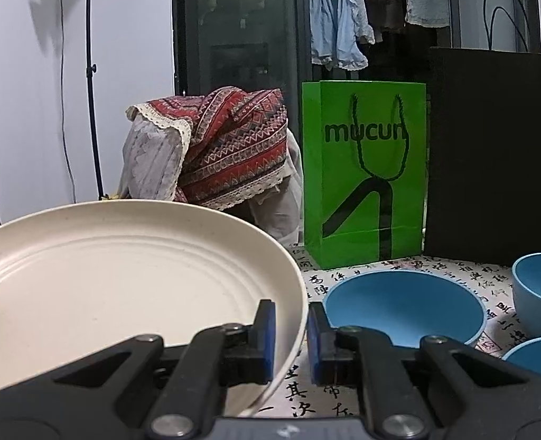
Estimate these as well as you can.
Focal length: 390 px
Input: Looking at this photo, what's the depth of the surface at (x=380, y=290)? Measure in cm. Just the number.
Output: 40.2
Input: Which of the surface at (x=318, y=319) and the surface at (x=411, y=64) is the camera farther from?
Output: surface at (x=411, y=64)
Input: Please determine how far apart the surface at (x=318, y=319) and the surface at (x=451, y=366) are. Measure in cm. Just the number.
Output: 5.3
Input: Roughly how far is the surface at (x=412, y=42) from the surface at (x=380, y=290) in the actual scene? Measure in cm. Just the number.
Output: 307.9
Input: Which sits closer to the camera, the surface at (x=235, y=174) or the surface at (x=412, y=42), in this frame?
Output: surface at (x=235, y=174)
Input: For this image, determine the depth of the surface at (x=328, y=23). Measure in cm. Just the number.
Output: 249.3
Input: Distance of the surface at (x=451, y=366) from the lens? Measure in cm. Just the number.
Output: 7.1
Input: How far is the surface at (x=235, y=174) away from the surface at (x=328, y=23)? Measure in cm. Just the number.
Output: 193.9
